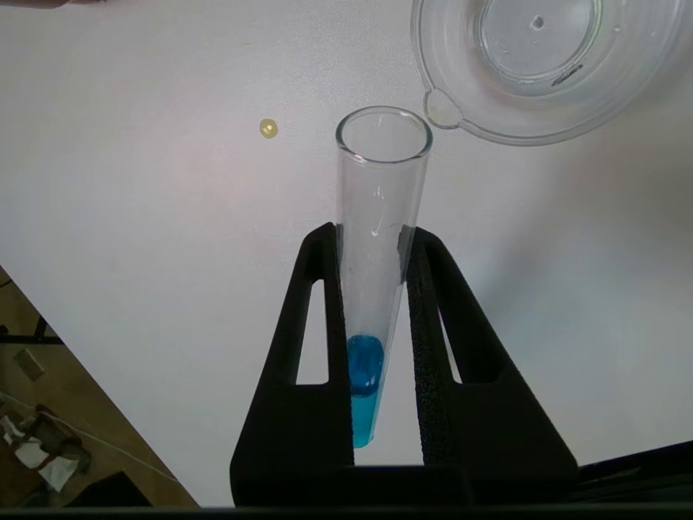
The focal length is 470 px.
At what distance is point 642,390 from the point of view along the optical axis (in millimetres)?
243

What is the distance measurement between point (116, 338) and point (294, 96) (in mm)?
255

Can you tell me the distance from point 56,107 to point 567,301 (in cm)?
33.7

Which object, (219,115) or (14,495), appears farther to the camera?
(14,495)

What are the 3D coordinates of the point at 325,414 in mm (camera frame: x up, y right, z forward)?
(-26, -4, 77)

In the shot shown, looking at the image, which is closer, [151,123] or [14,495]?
[151,123]

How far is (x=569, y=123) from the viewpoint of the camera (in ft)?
0.597

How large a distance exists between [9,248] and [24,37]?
176 millimetres

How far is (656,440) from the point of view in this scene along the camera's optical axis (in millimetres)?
251

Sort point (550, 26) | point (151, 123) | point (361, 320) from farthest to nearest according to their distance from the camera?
point (151, 123) > point (550, 26) > point (361, 320)

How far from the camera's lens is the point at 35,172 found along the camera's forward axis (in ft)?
1.094

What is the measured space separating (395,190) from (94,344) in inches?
14.73

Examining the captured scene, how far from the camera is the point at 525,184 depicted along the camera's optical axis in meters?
0.224

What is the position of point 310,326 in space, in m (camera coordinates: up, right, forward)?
(-0.043, -0.023, 0.300)

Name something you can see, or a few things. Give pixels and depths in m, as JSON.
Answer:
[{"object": "blue tube", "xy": [375, 288], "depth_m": 0.120}]

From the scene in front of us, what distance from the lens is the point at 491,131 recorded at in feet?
0.607

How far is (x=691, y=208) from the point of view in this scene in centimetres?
20.5

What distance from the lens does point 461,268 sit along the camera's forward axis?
251mm
